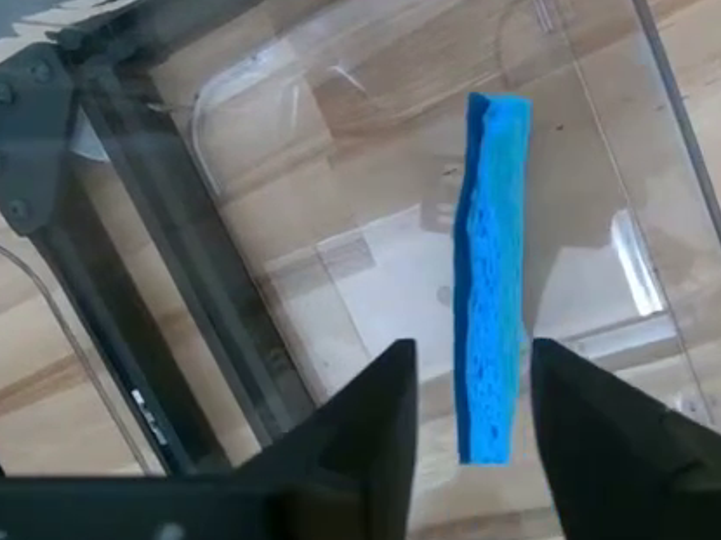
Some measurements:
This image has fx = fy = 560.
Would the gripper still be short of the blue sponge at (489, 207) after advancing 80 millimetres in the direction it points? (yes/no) No
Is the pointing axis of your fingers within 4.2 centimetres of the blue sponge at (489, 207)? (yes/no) Yes
